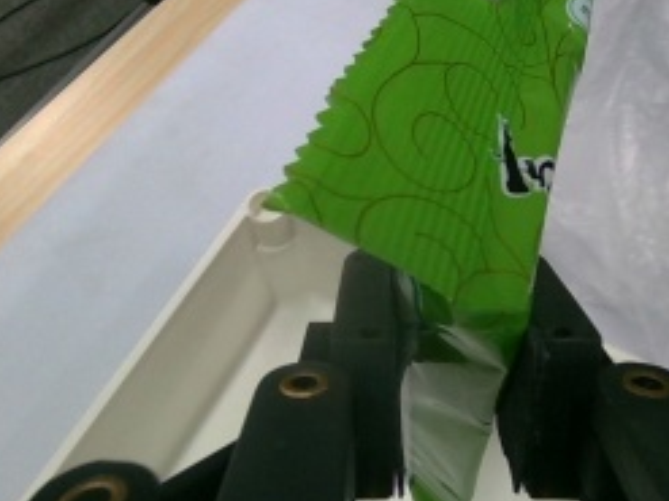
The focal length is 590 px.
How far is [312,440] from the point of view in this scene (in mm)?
62

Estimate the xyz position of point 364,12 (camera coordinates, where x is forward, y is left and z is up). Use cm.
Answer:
(43.9, -2.3, 17.8)

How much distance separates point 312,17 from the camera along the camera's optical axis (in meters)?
0.44

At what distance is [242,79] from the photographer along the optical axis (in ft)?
1.34

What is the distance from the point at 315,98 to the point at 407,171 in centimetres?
33.8

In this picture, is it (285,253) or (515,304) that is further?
(285,253)

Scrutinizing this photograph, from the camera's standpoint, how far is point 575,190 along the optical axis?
1.175 feet

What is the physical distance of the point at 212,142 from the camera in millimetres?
384

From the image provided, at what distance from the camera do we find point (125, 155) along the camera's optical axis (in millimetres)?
381

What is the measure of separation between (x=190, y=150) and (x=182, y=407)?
6.74 inches

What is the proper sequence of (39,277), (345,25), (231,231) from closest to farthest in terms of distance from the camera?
(231,231), (39,277), (345,25)

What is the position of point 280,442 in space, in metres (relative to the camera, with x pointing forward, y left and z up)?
(0.062, 0.006, -0.020)

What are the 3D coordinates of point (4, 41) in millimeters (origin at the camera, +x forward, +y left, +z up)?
(1364, 729, 463)

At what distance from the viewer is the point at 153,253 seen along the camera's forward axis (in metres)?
0.35

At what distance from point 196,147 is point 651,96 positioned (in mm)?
308

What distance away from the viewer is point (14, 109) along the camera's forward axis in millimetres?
1277

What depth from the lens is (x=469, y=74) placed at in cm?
8.2

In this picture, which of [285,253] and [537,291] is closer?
[537,291]

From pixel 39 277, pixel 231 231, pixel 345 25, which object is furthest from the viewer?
pixel 345 25

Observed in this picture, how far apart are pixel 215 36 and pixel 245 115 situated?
0.08 m

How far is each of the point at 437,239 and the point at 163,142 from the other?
339 mm

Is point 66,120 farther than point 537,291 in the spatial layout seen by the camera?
Yes

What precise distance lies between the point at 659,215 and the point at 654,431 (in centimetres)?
33.2
